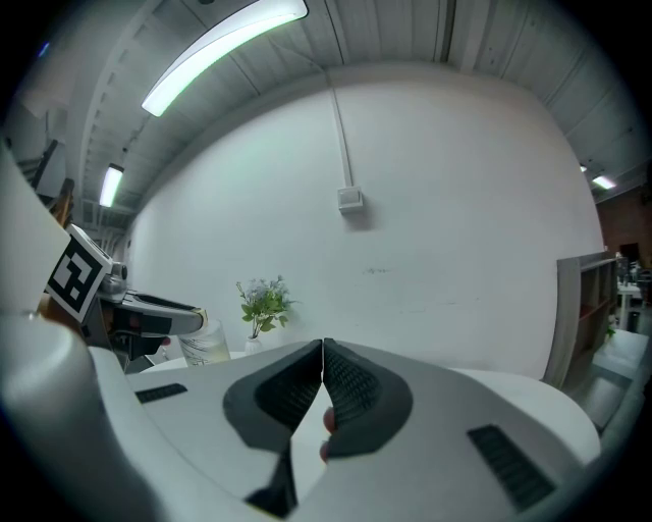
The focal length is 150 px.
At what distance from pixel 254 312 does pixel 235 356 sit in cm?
26.3

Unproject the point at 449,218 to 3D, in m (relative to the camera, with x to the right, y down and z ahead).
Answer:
(0.422, -0.149, 0.430)

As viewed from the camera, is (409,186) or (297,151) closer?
(409,186)

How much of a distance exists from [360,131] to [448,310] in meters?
0.779

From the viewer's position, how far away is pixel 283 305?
20.86 inches

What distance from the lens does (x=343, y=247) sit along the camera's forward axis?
532 mm

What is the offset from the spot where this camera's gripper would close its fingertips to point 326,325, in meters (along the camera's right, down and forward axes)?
(0.011, 0.175, 0.424)

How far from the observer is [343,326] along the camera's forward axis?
51.3 cm

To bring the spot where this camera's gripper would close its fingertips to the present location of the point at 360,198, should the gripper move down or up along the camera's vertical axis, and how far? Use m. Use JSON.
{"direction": "up", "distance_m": 0.268}

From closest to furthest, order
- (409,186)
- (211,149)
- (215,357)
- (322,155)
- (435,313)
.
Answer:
1. (215,357)
2. (435,313)
3. (409,186)
4. (322,155)
5. (211,149)

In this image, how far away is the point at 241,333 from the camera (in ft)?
2.111

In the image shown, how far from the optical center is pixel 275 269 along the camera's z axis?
1.988 feet

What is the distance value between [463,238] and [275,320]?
76.1 cm

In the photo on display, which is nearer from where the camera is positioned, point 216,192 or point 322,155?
point 322,155

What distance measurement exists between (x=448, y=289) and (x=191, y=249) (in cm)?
134.9

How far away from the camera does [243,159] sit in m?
0.725

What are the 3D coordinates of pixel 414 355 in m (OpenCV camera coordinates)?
(0.300, 0.314, 0.433)

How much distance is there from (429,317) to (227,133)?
161.4 cm

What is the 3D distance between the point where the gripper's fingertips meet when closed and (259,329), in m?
0.436

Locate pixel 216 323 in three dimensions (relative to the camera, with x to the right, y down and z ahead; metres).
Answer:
(-0.150, 0.084, 0.178)

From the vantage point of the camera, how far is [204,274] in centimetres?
75.2

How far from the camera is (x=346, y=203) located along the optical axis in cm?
49.6

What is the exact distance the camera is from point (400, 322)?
0.459m

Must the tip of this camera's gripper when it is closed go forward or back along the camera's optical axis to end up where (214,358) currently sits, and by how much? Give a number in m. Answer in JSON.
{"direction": "forward", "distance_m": 0.047}

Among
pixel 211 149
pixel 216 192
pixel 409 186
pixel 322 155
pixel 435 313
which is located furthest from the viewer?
pixel 211 149

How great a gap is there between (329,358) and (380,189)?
560 millimetres

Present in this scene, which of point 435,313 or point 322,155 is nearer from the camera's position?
point 435,313
